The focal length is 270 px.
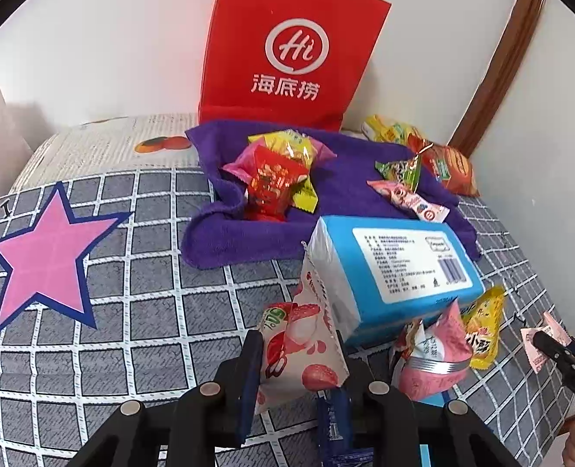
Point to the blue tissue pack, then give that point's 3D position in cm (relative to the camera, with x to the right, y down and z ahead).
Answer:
[401, 276], at (8.2, 2.9, 17.7)

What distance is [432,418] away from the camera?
0.185ft

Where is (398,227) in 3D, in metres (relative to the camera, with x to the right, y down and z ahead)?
(0.095, -0.007, 0.216)

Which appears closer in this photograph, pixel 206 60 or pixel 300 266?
pixel 300 266

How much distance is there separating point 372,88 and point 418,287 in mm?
485

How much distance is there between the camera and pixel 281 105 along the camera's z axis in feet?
1.18

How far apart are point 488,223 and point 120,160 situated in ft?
2.13

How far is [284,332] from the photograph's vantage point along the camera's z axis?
0.10m

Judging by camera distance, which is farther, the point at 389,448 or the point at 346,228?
the point at 346,228

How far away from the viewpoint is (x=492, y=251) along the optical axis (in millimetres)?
357

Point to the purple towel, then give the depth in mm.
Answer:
[341,193], 329 mm

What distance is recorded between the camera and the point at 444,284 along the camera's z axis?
18.5 centimetres

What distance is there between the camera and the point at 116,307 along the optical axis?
0.544ft

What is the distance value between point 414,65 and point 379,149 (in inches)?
10.87

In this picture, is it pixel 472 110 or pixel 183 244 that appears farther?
pixel 472 110

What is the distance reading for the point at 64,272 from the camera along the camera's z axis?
169mm

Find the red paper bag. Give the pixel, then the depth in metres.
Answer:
[293, 51], 0.295 metres

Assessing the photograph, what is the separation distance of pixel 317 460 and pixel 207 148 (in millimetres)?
307

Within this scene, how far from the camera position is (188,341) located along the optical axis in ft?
0.54

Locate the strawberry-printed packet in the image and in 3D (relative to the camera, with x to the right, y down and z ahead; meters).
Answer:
(307, 351), at (0.007, 0.044, 0.093)

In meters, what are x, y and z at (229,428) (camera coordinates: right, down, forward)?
(-0.016, 0.052, 0.056)
